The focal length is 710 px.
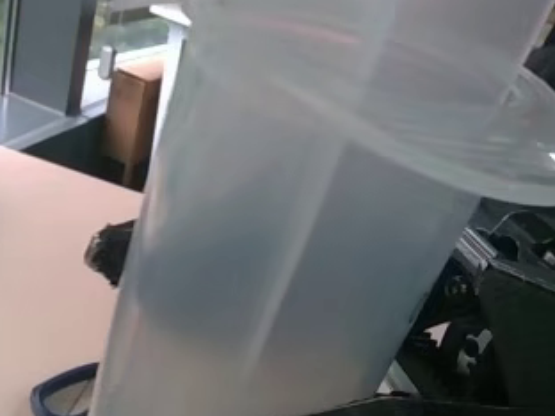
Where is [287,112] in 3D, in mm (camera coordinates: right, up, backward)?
(1, 10, -81)

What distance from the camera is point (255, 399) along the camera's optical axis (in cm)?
9.5

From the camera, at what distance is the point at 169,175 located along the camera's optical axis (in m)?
0.093

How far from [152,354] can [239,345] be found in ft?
0.051

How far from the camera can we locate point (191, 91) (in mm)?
88

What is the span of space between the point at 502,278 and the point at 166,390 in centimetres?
4.9

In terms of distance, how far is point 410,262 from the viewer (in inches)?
3.62

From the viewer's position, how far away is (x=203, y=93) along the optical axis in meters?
0.086

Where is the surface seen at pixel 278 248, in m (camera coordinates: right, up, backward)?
(0.000, -0.005, -0.087)

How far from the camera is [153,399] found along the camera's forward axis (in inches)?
4.00

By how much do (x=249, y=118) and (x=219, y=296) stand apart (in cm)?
2.3

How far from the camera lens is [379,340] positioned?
0.098 m

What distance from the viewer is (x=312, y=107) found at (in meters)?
0.079

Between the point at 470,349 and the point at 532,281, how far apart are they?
0.047m

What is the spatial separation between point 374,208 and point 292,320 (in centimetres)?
1.8

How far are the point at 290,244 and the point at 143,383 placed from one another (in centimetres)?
3.4

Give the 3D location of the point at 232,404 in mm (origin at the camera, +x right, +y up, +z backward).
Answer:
(-6, -27, -95)

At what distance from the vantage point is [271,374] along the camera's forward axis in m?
0.093
